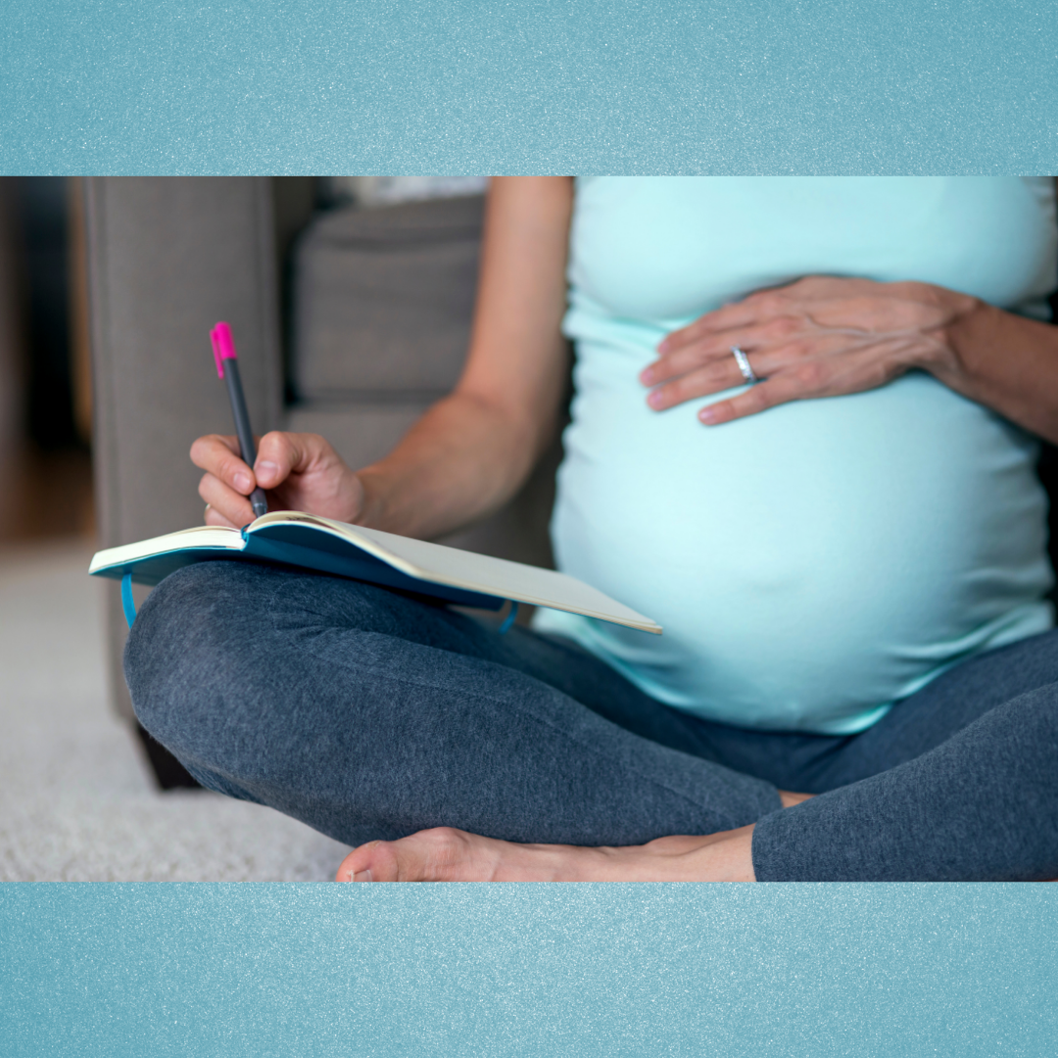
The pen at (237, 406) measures 0.9 cm across.
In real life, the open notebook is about 33.2 cm long.
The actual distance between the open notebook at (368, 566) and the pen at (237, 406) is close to 13.6 cm.
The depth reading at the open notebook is 90.8 cm.
